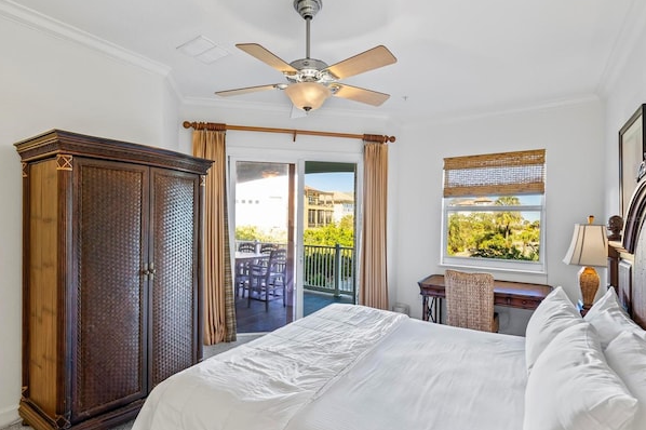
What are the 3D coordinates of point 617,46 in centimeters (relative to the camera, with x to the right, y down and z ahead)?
(215, -122, 267)

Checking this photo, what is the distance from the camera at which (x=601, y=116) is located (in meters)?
3.65

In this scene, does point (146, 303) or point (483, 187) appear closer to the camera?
point (146, 303)

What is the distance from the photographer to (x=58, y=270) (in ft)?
6.78

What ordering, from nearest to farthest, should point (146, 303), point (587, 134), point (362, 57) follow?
point (362, 57)
point (146, 303)
point (587, 134)

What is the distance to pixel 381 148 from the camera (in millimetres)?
4343

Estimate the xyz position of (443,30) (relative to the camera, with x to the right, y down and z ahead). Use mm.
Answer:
(830, -1271, 2502)

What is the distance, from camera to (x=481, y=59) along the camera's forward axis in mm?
2957

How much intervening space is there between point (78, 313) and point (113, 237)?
501mm

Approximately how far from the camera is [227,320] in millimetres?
3879

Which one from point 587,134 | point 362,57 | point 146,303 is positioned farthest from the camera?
point 587,134

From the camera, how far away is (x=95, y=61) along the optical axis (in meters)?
2.74

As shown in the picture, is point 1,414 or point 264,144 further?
point 264,144

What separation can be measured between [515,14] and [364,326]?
2257 millimetres

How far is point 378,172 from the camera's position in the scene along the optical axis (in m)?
4.31

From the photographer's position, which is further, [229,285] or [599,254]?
[229,285]

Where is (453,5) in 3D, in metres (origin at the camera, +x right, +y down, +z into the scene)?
(0.80, -1.28, 2.22)

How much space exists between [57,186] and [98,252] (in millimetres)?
458

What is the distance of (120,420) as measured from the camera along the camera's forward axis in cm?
229

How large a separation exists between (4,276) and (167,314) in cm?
105

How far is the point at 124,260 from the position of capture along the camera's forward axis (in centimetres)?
236

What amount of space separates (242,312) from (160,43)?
2.83 metres

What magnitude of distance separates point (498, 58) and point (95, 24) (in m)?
3.04
